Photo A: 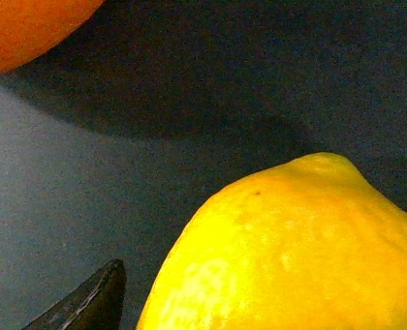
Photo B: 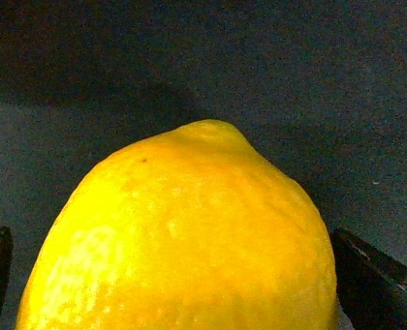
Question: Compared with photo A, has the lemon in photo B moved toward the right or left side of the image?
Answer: left

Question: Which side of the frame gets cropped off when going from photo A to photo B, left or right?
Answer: left

